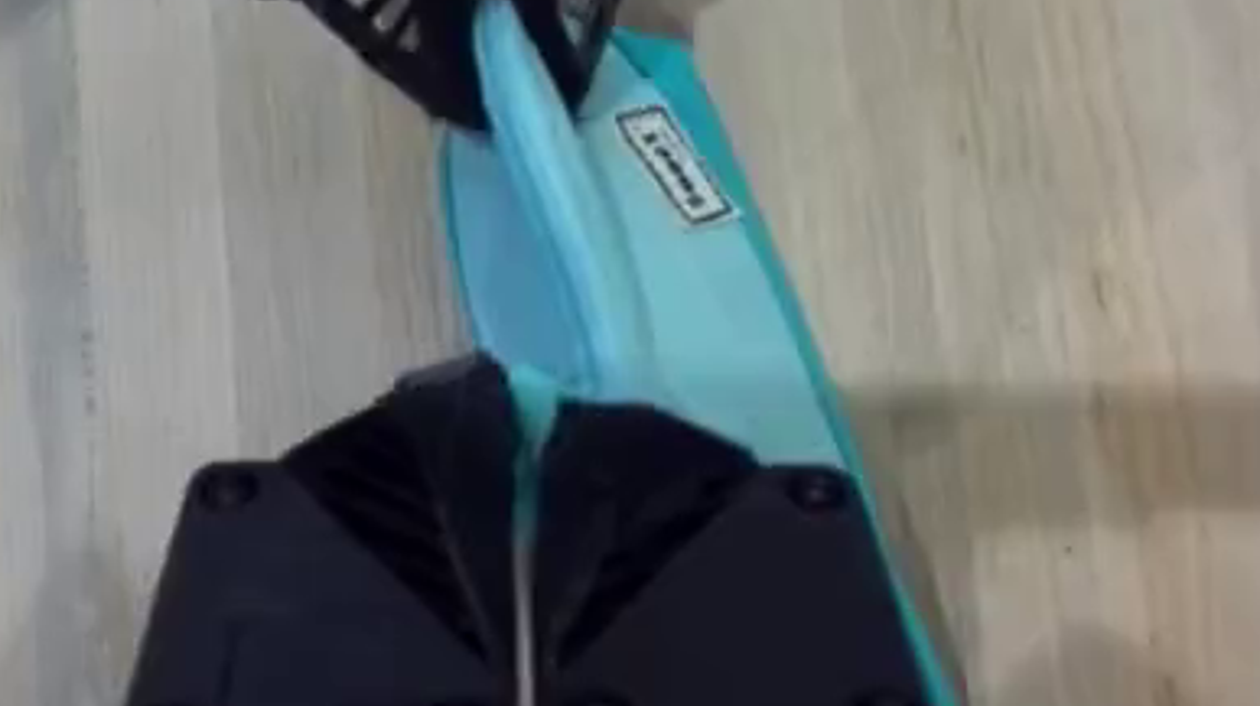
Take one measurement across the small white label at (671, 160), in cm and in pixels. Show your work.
Physical size ≈ 3.3 cm
Edge pixels: (636, 111), (716, 222)
Apparent size = √((716 - 636)² + (222 - 111)²) = 137 px
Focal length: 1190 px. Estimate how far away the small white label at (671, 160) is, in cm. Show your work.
Depth = focal length · physical size / apparent size = 1190 · 3.3 / 137 = 28.7 cm
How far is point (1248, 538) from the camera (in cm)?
29.4
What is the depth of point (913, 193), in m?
0.315
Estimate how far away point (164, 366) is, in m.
0.354
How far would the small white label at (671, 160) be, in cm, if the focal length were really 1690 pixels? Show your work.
Depth = focal length · physical size / apparent size = 1690 · 3.3 / 137 = 40.7 cm
